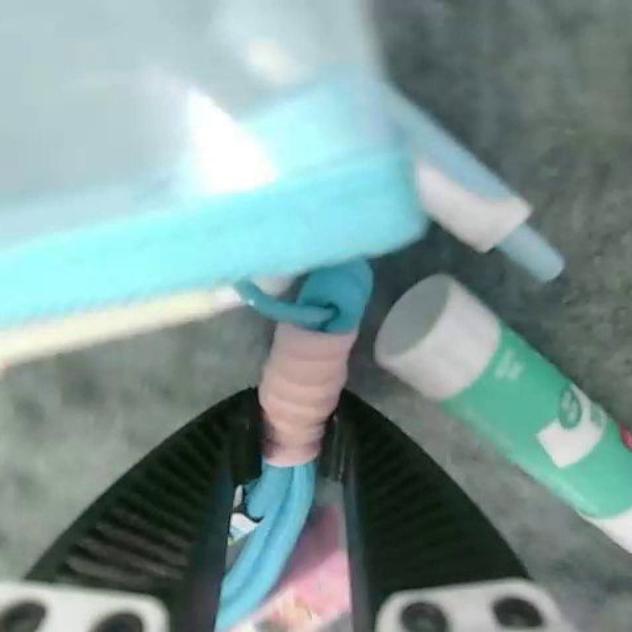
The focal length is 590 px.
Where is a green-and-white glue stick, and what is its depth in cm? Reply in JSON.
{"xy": [543, 414], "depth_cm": 10.7}
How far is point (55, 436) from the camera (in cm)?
13.5
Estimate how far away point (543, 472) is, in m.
0.114
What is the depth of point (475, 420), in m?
0.109
